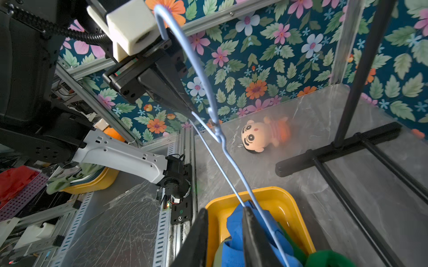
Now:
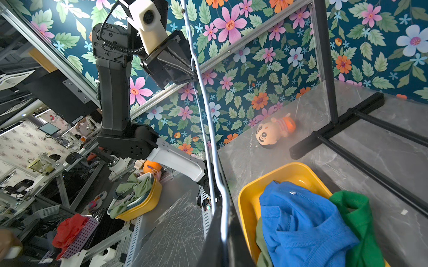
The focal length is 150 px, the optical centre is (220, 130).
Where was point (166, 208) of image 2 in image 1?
[121, 192]
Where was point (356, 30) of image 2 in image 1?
[402, 33]
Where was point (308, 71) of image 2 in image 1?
[320, 68]
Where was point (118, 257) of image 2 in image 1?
[53, 238]
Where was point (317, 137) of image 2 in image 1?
[311, 158]
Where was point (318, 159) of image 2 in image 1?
[305, 184]
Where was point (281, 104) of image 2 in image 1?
[279, 99]
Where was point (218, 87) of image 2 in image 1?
[208, 61]
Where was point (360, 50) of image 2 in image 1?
[394, 62]
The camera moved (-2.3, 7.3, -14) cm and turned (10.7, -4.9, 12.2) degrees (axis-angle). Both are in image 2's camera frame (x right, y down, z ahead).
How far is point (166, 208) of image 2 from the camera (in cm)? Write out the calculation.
Same point in image 1: (121, 192)
Lens distortion: small, but non-square pixels can throw off triangulation
Depth ≈ 73.0 cm
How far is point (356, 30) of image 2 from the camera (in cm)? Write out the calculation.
Same point in image 1: (402, 33)
Lens distortion: small, but non-square pixels can throw off triangulation
Depth ≈ 57.6 cm
